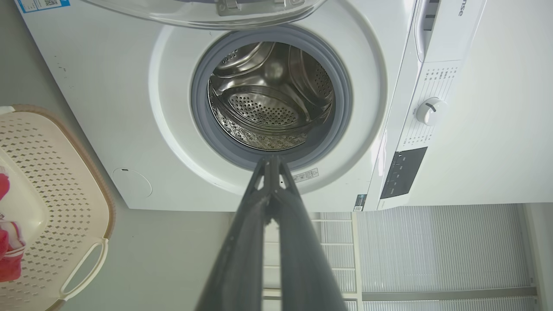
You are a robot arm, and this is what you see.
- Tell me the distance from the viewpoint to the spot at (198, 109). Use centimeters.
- 47.1 cm
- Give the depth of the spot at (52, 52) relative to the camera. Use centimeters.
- 39.8 cm
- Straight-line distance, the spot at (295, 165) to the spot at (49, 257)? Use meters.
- 0.530 m
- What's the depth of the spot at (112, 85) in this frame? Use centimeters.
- 43.1 cm
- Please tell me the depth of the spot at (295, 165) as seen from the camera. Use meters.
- 0.540 m
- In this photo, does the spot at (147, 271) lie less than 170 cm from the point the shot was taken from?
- Yep
